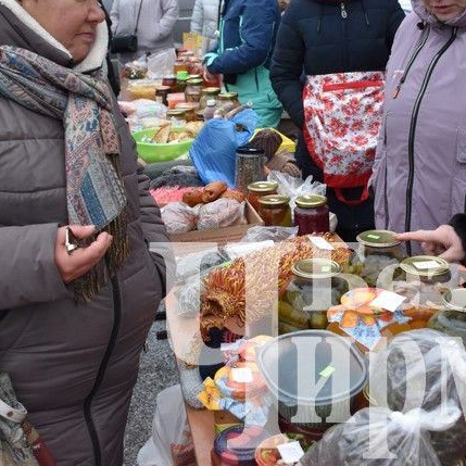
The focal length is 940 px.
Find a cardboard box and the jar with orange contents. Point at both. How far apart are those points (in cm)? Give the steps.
Cardboard box: at (222, 231), depth ≈ 256.9 cm
Jar with orange contents: at (367, 317), depth ≈ 159.8 cm
Gap in the image plane ≈ 36.8 cm
Depth gap = 256.9 − 159.8 = 97.1 cm
Total distance = √(gap in the image plane² + depth gap²) = √(36.8² + 97.1²) = 103.8 cm
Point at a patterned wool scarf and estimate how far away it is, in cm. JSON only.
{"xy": [80, 136], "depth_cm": 167.3}
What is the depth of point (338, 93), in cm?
308.1
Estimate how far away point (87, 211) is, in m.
1.664
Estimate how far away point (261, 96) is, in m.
4.060
